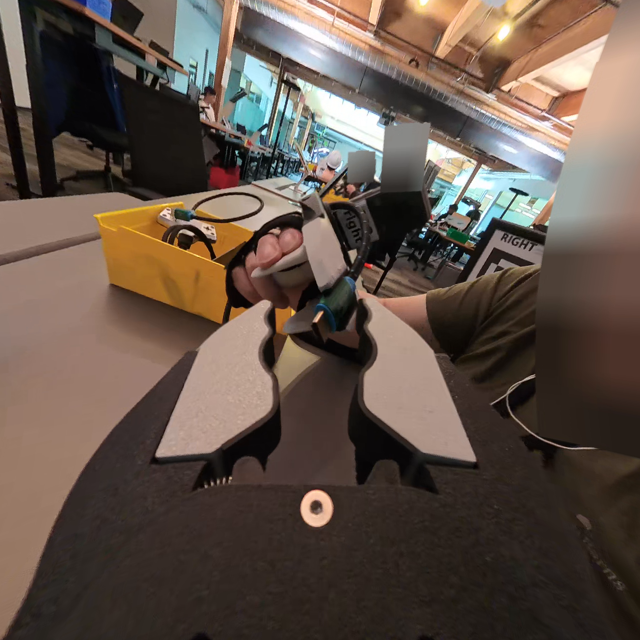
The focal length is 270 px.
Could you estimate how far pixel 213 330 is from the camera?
0.41 m

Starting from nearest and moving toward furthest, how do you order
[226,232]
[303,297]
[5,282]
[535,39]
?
[303,297] → [5,282] → [226,232] → [535,39]

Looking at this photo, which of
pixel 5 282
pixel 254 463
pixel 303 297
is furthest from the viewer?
pixel 5 282

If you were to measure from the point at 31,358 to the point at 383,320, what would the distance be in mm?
357

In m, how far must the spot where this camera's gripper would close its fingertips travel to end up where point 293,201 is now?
1.90

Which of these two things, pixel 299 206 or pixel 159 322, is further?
pixel 299 206

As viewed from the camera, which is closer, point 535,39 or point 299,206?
point 299,206

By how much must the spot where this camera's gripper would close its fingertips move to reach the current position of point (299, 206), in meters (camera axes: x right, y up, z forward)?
(-0.138, 0.751, 1.652)

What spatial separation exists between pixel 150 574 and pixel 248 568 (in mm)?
15

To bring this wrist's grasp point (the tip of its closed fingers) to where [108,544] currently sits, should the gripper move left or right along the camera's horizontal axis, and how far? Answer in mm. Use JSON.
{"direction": "left", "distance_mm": 36}

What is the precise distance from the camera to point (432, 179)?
337.5cm

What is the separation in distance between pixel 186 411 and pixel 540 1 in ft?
18.54

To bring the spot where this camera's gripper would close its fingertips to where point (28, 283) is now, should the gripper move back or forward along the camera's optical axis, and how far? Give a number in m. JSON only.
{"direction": "forward", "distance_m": 0.209}

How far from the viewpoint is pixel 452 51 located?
14.931 feet

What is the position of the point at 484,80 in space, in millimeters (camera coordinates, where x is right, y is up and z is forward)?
(2817, 4116, 4608)

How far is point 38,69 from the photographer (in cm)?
166.2

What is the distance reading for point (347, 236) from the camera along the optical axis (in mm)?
267

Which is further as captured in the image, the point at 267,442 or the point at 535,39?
the point at 535,39

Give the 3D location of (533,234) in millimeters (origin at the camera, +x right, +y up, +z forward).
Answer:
(529, 213, 666)

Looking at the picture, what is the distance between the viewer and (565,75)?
4.15 m

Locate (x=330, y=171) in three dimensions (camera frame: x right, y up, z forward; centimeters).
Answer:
(15.4, 211.2, 382.8)

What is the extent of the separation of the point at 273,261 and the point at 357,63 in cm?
654.6

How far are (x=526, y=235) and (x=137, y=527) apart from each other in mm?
876

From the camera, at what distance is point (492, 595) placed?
40 mm

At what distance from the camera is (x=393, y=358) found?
90mm

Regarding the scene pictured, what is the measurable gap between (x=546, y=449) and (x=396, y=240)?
6.709 ft

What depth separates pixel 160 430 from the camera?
0.07 m
